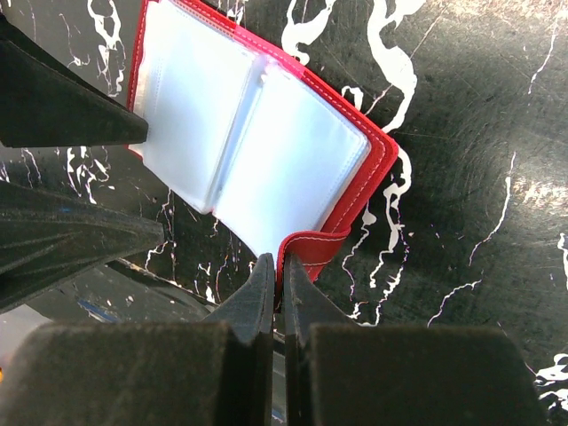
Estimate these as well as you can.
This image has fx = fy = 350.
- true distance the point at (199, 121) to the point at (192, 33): 4.2 centimetres
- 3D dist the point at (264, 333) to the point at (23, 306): 47.2 centimetres
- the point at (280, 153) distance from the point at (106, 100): 10.0 centimetres
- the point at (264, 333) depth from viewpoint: 6.8 centimetres
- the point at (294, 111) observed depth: 15.7 centimetres
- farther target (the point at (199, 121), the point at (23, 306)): The point at (23, 306)
